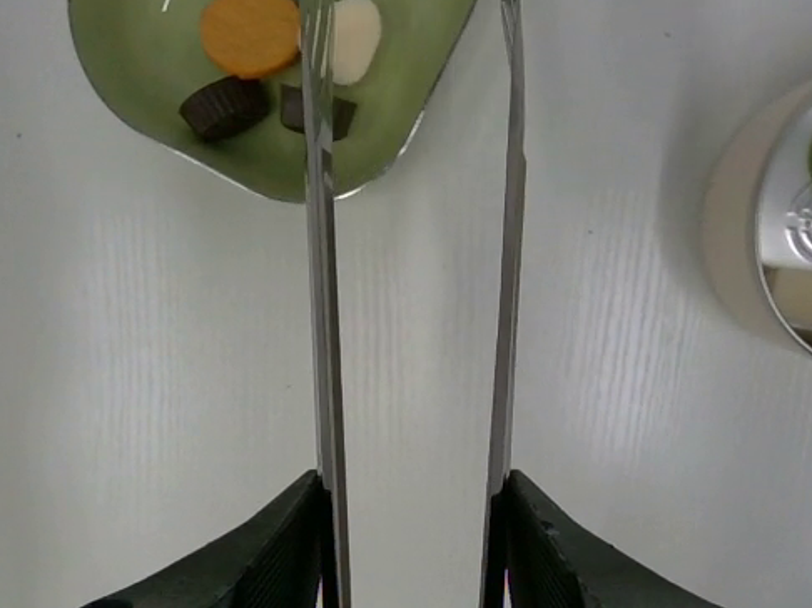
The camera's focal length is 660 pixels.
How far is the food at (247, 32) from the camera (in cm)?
26.5
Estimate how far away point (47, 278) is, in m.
0.308
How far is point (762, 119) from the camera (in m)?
0.248
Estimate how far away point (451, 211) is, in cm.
28.9
